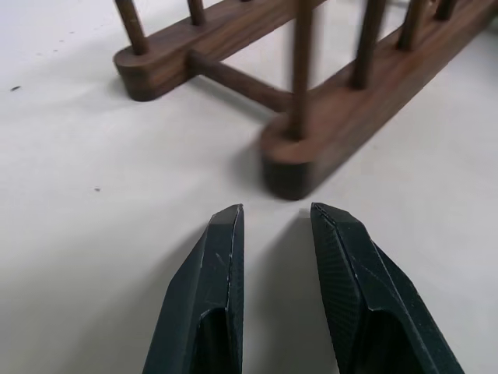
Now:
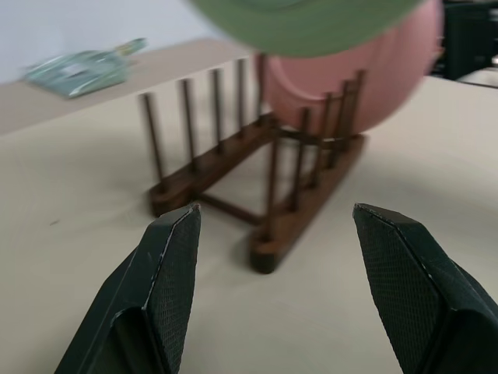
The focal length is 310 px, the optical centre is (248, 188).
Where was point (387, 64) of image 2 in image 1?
out of view
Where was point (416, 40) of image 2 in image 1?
out of view
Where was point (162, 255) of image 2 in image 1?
on the gripper
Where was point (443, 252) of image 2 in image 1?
on the gripper
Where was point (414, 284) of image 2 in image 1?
on the gripper
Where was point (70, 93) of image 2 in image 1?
out of view
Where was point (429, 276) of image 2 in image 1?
on the gripper
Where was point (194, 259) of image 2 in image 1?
on the gripper
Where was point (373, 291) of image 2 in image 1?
on the gripper
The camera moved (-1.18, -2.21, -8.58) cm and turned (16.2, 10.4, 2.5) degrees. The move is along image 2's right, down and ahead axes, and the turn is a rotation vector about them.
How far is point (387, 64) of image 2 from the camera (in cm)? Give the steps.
In image 1: out of view, so can't triangulate
Depth ≈ 27.2 cm
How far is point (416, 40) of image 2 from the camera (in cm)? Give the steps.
In image 1: out of view, so can't triangulate
Depth ≈ 26.5 cm
